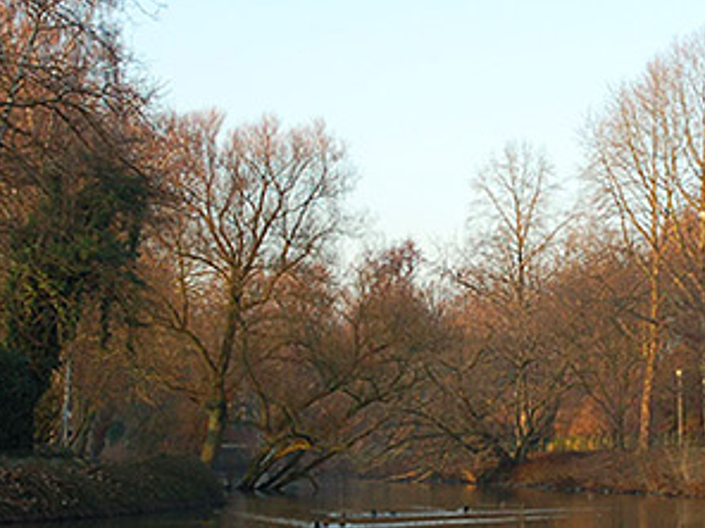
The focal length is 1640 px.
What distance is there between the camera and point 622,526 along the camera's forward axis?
27.2 meters

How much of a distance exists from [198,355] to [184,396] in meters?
2.43

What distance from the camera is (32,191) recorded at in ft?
85.4

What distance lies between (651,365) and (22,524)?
957 inches

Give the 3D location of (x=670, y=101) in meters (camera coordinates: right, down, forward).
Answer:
(8.17, -4.21, 41.96)

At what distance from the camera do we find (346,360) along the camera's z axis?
3566 cm

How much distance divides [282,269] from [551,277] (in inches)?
560

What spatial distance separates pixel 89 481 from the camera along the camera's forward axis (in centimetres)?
2701

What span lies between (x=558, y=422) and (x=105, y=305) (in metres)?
23.0

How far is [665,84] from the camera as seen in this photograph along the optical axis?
42.0 m

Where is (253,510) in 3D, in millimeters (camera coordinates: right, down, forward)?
(-1836, 4600, 30704)

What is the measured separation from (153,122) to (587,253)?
19.9m

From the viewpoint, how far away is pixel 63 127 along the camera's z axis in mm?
21353

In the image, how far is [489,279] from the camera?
48.4m

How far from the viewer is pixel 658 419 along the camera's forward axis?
46899 millimetres

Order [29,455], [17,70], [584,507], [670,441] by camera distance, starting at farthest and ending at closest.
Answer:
[670,441], [584,507], [29,455], [17,70]

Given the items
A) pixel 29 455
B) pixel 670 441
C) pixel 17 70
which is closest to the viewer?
pixel 17 70

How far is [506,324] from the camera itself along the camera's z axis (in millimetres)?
46852

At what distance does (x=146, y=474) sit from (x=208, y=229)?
7.75m

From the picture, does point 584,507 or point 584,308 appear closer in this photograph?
point 584,507

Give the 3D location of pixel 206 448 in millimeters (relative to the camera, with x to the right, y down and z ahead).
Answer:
(-3078, 3913, 35013)

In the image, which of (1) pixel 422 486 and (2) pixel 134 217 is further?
(1) pixel 422 486

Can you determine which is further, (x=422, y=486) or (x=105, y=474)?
(x=422, y=486)
